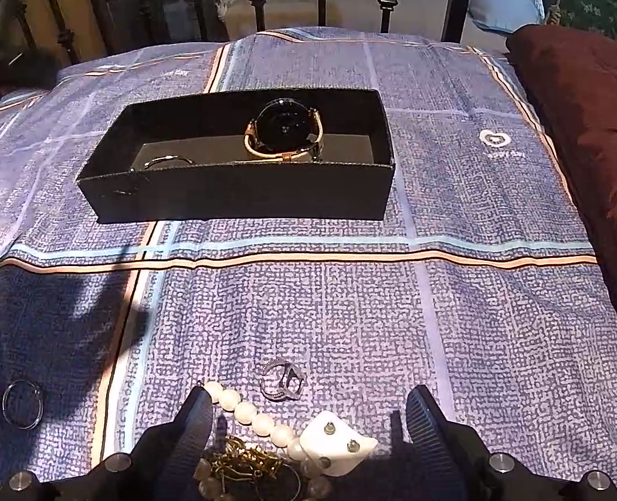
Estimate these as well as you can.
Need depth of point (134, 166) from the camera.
26.3 cm
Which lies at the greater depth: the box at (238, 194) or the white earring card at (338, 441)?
the box
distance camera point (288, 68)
34.4 cm
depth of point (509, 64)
36.9 cm
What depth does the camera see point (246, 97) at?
24.9 cm
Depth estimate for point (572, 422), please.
12.4 cm
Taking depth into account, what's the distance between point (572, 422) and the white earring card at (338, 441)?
11.6 cm
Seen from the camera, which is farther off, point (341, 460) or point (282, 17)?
point (282, 17)
